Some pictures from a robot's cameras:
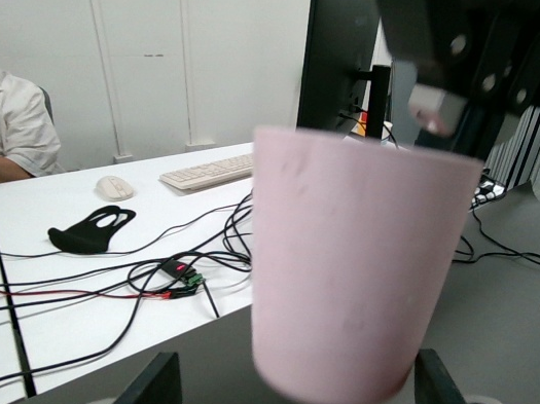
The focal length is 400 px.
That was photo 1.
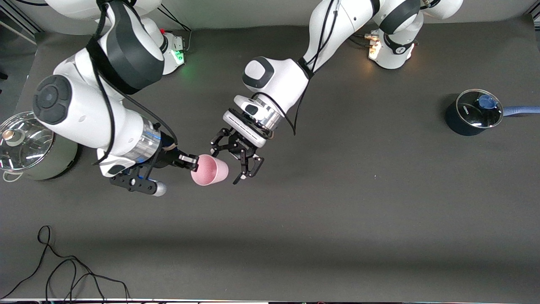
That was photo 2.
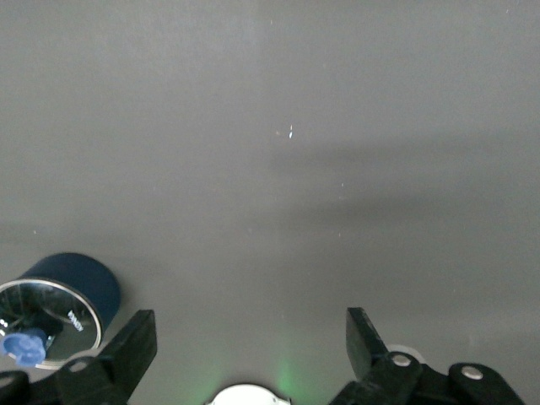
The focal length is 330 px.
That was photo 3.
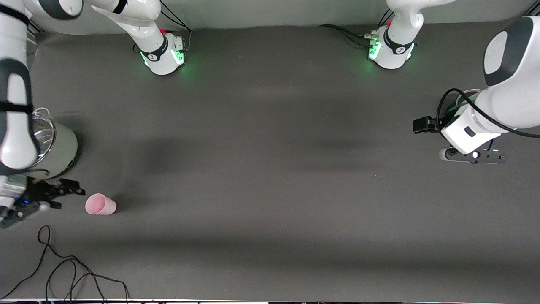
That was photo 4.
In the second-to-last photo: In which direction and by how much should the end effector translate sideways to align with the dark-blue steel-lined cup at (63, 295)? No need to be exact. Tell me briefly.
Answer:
30 cm to the left, approximately.
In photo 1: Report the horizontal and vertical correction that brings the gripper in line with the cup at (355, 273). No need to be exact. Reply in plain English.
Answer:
2 cm to the right and 5 cm up in the gripper's frame.
